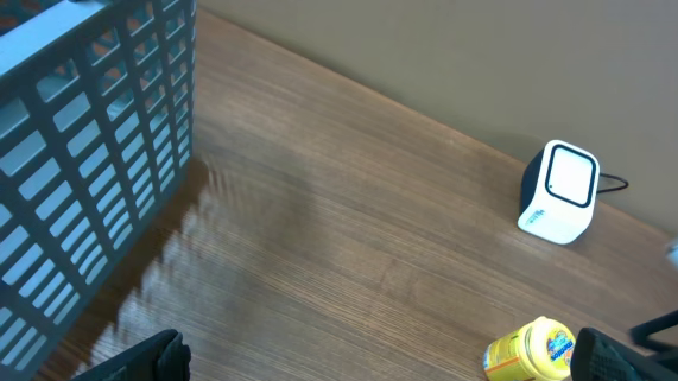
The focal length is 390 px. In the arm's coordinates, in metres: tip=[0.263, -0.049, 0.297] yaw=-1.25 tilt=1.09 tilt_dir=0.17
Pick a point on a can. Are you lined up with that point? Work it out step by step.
Can: pixel (526, 360)
Where the gripper would land if lowered straight down: below the picture
Error right in the picture ≈ 0.207 m
Error up in the picture ≈ 0.068 m
Picture right, in the arm's axes = (cos(yaw), sin(yaw)) = (cos(-1.25), sin(-1.25)) = (0.315, -0.949)
Picture up, in the arm's axes = (-sin(yaw), cos(yaw)) = (0.949, 0.315)
Move = error right · picture right + error up · picture up = 0.207 · (0.315, -0.949) + 0.068 · (0.949, 0.315) = (0.130, -0.175) m
Goal = tip + move = (0.263, -0.049) + (0.130, -0.175) = (0.393, -0.224) m
Length of the move = √(0.130² + (-0.175)²) = 0.218 m
Lined up (within 0.02 m)? 0.218 ≥ 0.02, so no
